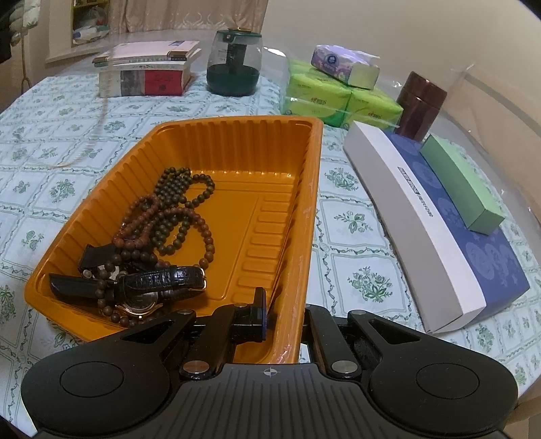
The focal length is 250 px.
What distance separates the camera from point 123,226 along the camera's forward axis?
0.662 feet

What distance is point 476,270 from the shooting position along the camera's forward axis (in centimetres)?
22.5

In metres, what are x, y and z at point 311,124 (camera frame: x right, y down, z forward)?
(0.039, -0.104, 0.221)

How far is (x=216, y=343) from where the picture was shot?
0.068 metres

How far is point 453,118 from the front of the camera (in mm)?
1097

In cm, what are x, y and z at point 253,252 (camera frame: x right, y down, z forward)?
(-1.4, 1.5, 20.4)

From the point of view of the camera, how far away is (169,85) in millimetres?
457

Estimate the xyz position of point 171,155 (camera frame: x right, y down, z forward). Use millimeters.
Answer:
(-123, -97, 286)

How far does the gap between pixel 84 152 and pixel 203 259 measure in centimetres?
30.0

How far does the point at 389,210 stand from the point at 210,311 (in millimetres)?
253

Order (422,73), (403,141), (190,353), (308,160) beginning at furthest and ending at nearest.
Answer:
(422,73) → (403,141) → (308,160) → (190,353)

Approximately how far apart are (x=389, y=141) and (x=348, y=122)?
0.450 ft

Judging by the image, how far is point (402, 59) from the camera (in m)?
1.024

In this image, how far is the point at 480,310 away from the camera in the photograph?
19.5 centimetres

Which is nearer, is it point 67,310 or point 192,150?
point 67,310

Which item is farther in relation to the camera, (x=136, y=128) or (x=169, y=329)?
(x=136, y=128)

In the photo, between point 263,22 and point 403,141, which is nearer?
point 403,141

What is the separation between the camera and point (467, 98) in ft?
3.219

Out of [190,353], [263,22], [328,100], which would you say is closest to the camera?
[190,353]

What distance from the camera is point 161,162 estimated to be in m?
0.272

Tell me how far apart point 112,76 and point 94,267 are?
0.516 m

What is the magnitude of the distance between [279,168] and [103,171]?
240mm

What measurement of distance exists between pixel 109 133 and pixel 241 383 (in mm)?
441
